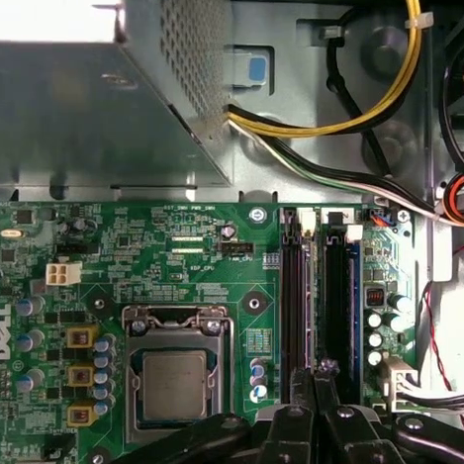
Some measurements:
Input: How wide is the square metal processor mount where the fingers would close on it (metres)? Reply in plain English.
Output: The square metal processor mount has a width of 0.031 meters.
